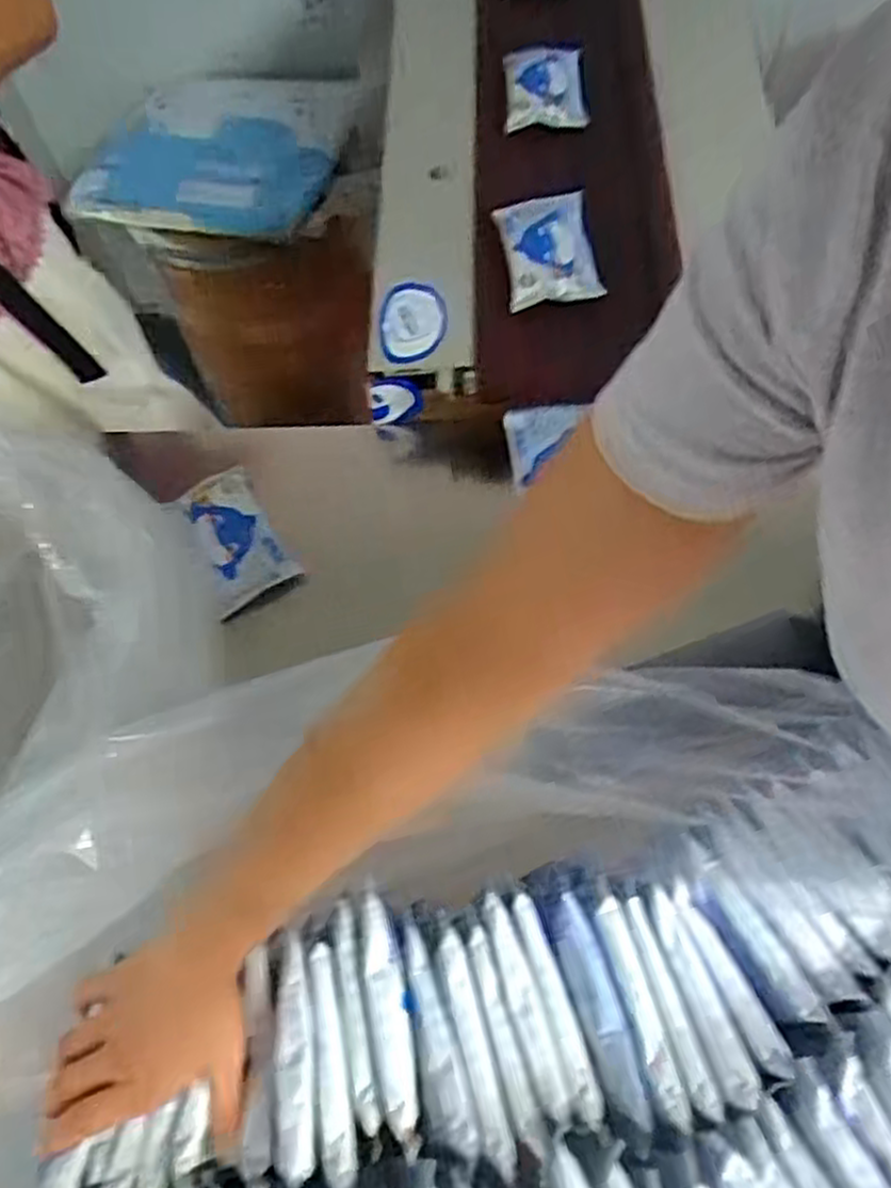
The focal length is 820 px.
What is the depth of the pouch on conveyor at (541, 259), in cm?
80.8
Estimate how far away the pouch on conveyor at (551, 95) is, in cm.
92.7
